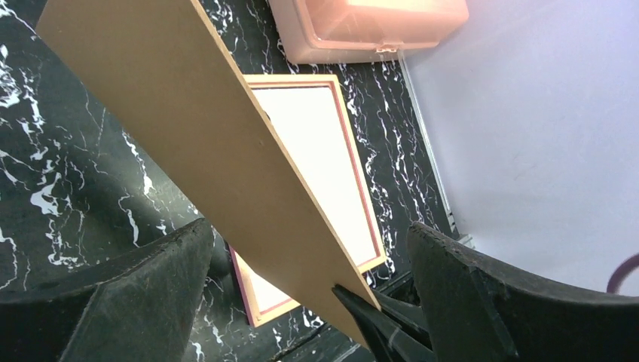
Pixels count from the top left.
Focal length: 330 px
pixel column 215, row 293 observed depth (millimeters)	528
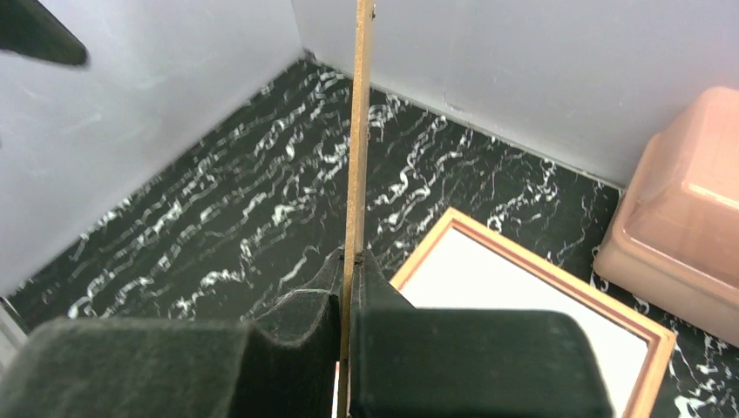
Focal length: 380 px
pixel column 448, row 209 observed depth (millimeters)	597
